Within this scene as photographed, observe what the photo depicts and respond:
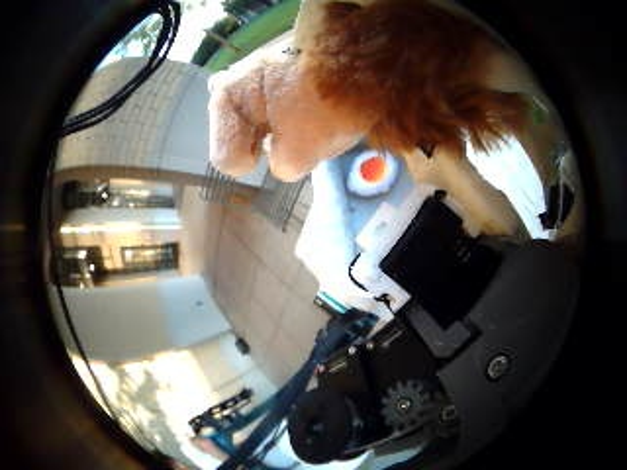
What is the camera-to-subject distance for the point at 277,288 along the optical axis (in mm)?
1676

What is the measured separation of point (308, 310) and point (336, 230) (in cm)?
139.0

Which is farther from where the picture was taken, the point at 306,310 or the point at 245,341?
the point at 245,341

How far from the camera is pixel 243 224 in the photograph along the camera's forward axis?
80.57 inches

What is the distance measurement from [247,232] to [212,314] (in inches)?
89.97

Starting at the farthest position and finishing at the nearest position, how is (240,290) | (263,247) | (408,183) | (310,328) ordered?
(240,290), (263,247), (310,328), (408,183)

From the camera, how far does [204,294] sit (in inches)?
113.73

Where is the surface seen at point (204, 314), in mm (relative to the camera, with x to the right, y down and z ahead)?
(-2302, 1797, 2494)

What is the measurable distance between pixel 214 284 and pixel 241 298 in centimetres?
119.0

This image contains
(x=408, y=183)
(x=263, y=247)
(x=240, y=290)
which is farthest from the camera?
(x=240, y=290)

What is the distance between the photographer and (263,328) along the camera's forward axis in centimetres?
187.1

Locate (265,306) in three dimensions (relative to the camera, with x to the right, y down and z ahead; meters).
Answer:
(-0.616, 1.008, 1.812)

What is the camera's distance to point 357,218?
1.250ft

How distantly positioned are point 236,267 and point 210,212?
1509 millimetres

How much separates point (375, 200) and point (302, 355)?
78.14 inches

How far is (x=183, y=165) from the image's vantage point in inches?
31.92

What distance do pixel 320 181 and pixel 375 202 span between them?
0.158m

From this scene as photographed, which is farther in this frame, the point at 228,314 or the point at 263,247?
the point at 228,314

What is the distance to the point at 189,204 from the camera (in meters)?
3.920

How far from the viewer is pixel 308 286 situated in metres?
1.427

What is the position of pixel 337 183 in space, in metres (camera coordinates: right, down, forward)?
(0.064, -0.117, 0.352)

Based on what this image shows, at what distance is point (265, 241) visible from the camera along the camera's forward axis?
5.816 ft

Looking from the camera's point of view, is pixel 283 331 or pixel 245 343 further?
pixel 245 343
